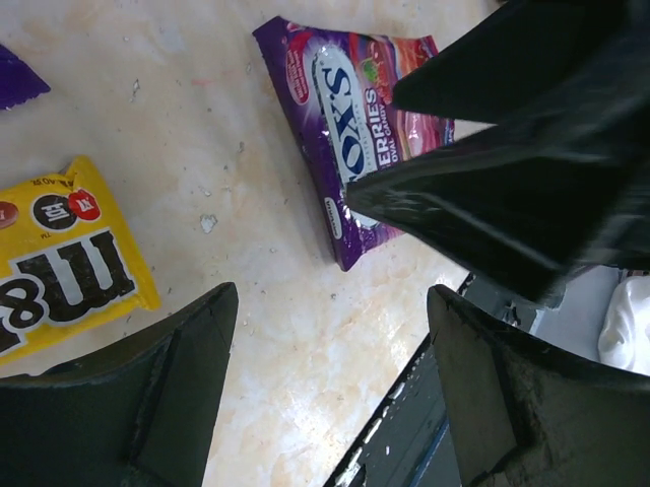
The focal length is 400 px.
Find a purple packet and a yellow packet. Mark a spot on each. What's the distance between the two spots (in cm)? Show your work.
Purple packet: at (21, 85), depth ≈ 12.8 cm
Yellow packet: at (75, 273), depth ≈ 13.2 cm
Offset across the image ≈ 6.3 cm
Depth offset = 13.2 − 12.8 = 0.4 cm
Total distance = √(offset across the image² + depth offset²) = √(6.3² + 0.4²) = 6.3 cm
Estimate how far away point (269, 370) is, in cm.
20.8
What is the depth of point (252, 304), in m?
0.203
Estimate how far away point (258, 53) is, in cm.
21.1
